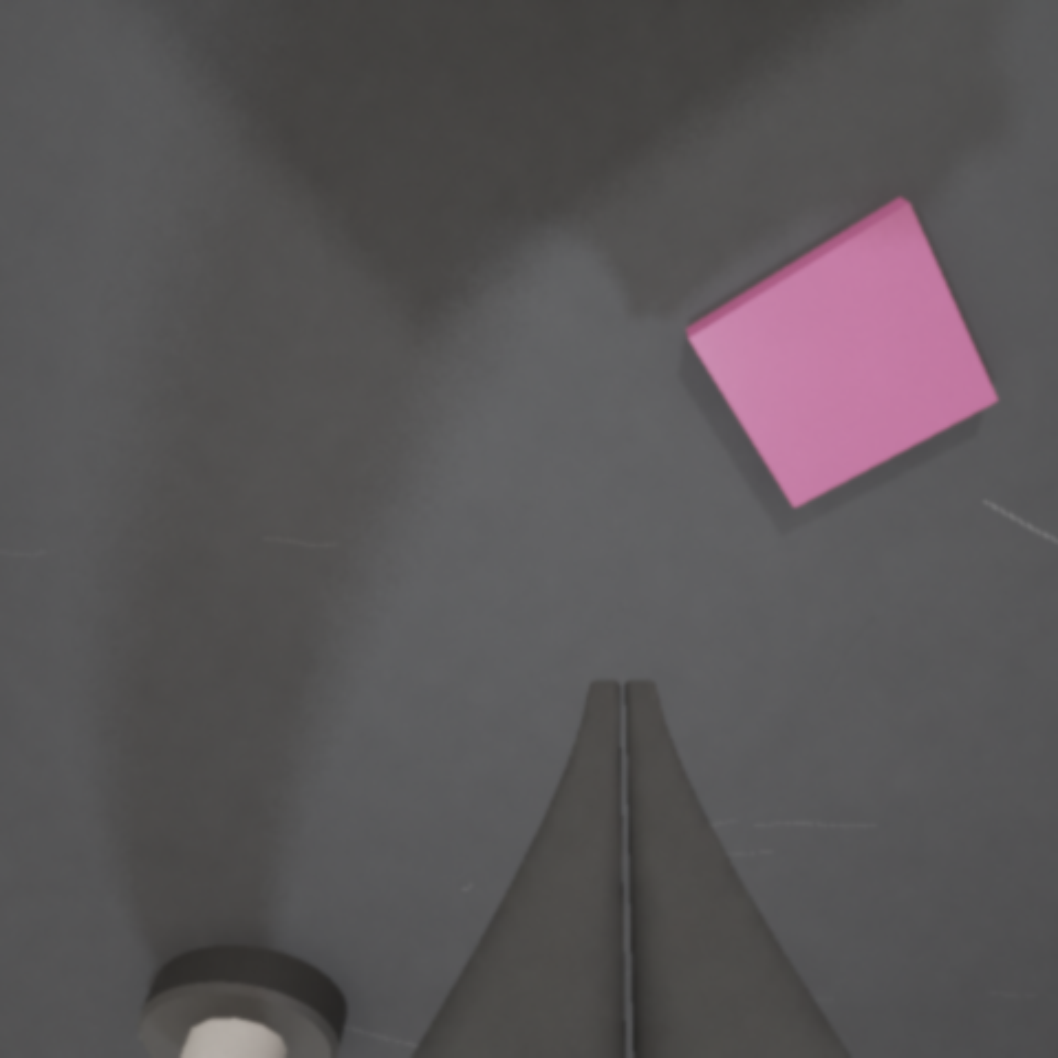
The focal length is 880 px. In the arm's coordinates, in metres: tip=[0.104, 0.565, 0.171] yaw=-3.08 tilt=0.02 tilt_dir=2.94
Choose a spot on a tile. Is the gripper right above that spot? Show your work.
Tile: at (845, 355)
Spot straight below the gripper: (612, 445)
Offset right in the image ≈ 0.064 m
Offset up in the image ≈ 0.028 m
Image right, in the arm's axes = (cos(yaw), sin(yaw)) = (cos(-3.08), sin(-3.08)) = (-0.998, -0.062)
Image up, in the arm's axes = (-sin(yaw), cos(yaw)) = (0.062, -0.998)
Move = offset right × image right + offset up × image up = 0.064 × (-0.998, -0.062) + 0.028 × (0.062, -0.998) = (-0.062, -0.032) m
New position = tip + move = (0.104, 0.565) + (-0.062, -0.032) = (0.042, 0.533) m
Length of the move = √((-0.062)² + (-0.032)²) = 0.070 m
Lined up (within 0.02 m)? 0.070 ≥ 0.02, so no
